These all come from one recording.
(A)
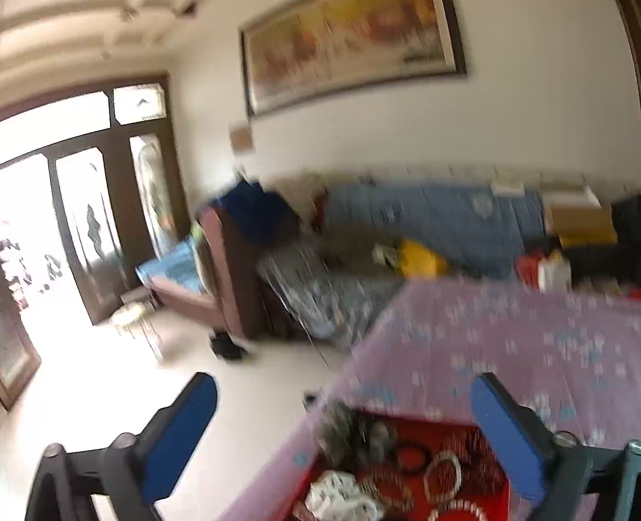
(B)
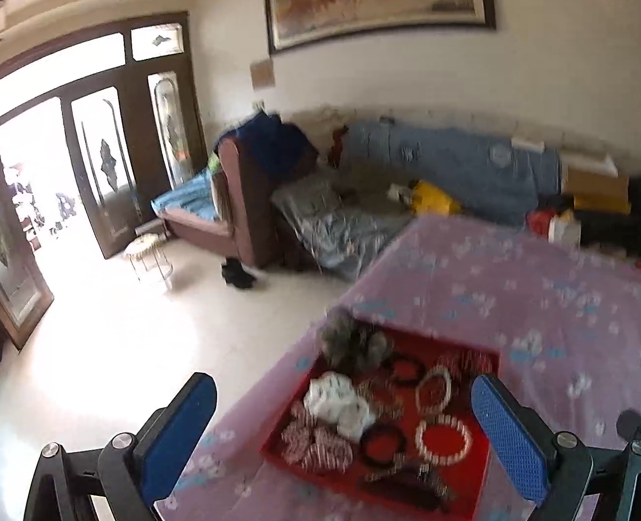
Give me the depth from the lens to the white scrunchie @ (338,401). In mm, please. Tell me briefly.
Approximately 286mm.
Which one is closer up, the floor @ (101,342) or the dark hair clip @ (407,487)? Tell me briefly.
Closer: the dark hair clip
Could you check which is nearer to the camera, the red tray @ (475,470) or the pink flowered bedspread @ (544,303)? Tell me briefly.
The red tray.
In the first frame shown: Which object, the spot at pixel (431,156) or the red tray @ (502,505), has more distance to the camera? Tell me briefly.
The farther one is the spot at pixel (431,156).
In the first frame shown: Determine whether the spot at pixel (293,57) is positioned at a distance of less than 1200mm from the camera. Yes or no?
No.
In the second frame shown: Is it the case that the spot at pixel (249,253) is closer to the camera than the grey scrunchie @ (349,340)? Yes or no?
No.
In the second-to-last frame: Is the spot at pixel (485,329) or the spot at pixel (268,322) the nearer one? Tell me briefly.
The spot at pixel (485,329), by the look of it.
